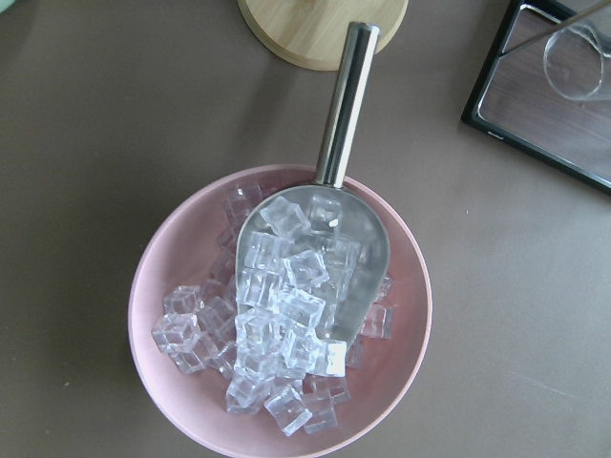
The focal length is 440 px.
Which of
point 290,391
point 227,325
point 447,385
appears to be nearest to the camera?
point 290,391

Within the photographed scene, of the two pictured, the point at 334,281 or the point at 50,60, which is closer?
the point at 334,281

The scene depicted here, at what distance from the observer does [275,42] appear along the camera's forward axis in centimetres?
36.3

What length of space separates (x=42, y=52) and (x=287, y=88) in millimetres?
196

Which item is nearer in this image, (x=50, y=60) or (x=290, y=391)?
(x=290, y=391)

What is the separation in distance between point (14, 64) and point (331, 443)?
37.1 centimetres

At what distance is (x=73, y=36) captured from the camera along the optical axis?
350 mm

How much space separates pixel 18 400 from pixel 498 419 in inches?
16.76

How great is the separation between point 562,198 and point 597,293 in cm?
10.2

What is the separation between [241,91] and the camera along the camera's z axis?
1.220ft

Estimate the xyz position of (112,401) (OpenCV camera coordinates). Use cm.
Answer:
(-16.2, 14.5, 36.7)

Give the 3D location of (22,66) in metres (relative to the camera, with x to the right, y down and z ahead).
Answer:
(-0.223, -0.127, 0.345)

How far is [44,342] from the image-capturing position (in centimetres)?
35.6

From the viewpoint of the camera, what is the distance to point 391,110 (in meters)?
0.393

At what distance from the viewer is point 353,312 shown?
302 mm

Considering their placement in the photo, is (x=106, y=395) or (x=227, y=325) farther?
(x=106, y=395)

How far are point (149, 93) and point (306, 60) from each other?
0.133m

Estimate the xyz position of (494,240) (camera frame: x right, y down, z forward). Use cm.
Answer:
(17.6, 1.3, 41.4)

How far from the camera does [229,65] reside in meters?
0.370

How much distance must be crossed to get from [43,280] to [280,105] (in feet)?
0.788

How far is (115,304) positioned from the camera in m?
0.364

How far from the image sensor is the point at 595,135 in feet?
1.378

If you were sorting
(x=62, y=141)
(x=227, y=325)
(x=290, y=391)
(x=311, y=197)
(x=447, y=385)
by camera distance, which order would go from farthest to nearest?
(x=447, y=385) → (x=62, y=141) → (x=227, y=325) → (x=290, y=391) → (x=311, y=197)
